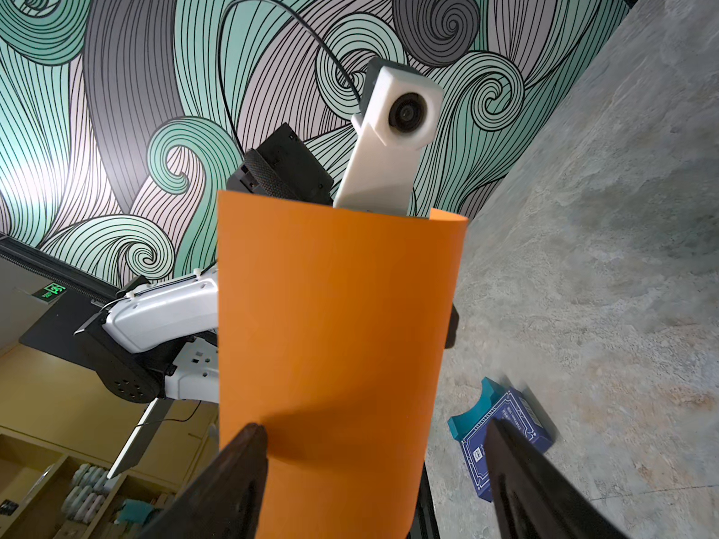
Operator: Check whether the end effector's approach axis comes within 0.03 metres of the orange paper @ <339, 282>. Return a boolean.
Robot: false
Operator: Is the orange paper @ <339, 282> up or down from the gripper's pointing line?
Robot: up
